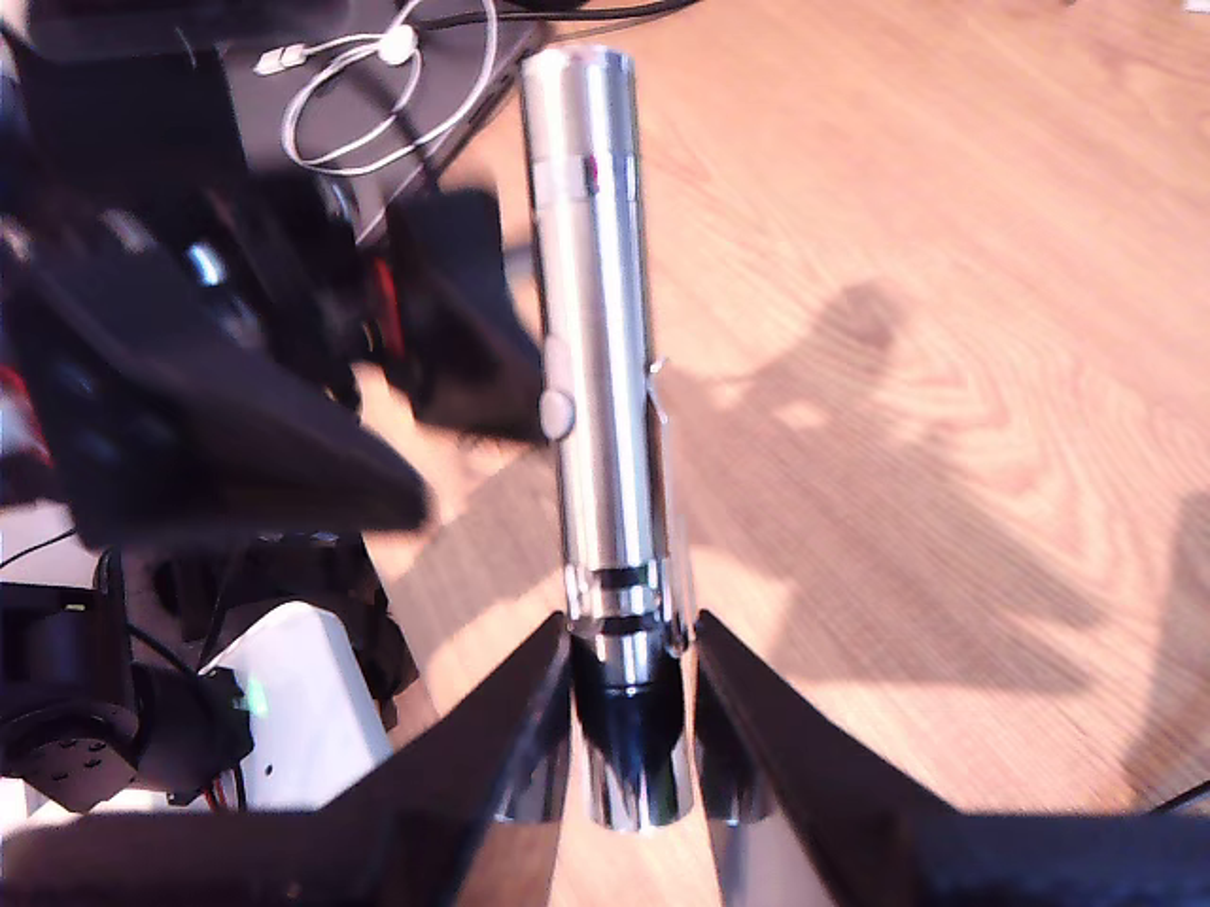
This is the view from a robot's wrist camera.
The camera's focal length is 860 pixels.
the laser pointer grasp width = 1.5 cm.
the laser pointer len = 10.6 cm.
